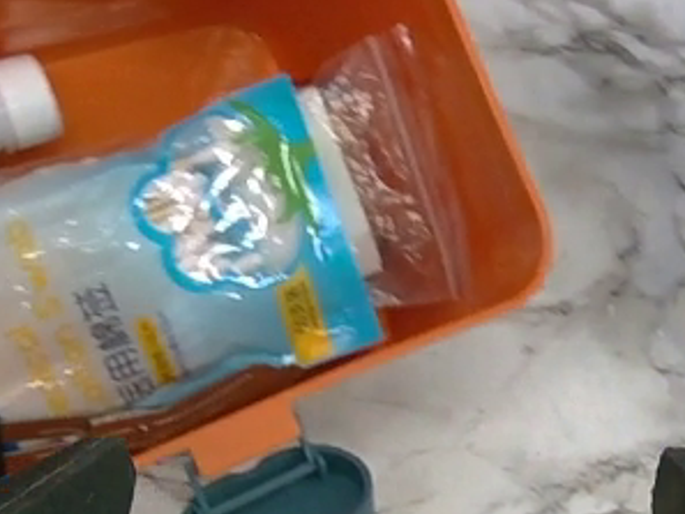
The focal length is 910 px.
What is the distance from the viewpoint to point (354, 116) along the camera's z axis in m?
0.305

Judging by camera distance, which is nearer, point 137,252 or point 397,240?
point 137,252

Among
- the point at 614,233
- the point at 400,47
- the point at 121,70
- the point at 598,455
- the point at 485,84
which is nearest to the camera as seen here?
the point at 485,84

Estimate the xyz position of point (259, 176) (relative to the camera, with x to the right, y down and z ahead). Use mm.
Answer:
(-26, -25, 298)

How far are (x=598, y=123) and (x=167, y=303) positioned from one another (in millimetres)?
245

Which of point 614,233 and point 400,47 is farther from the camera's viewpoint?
point 614,233

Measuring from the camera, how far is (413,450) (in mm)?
368

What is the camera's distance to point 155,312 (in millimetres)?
289

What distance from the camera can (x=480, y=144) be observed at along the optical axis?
0.905 ft

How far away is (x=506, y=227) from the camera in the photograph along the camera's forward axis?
277mm

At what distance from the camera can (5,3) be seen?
307mm

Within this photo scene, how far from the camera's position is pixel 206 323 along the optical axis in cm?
29.5

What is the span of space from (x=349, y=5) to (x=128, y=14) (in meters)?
0.087

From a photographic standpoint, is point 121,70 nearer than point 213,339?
No

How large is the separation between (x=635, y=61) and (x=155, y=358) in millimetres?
292

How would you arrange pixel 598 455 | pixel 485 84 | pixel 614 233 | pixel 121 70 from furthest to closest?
pixel 614 233 → pixel 598 455 → pixel 121 70 → pixel 485 84

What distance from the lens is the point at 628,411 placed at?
40.6 cm

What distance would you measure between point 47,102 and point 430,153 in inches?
5.03

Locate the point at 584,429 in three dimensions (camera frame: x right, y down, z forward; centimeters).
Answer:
(10.9, 7.8, 39.6)

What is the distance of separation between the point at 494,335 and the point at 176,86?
0.547 ft

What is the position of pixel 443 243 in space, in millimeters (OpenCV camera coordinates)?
(35, -4, 305)

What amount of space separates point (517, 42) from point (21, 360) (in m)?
0.269

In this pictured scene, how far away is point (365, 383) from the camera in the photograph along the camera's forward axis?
0.368 m
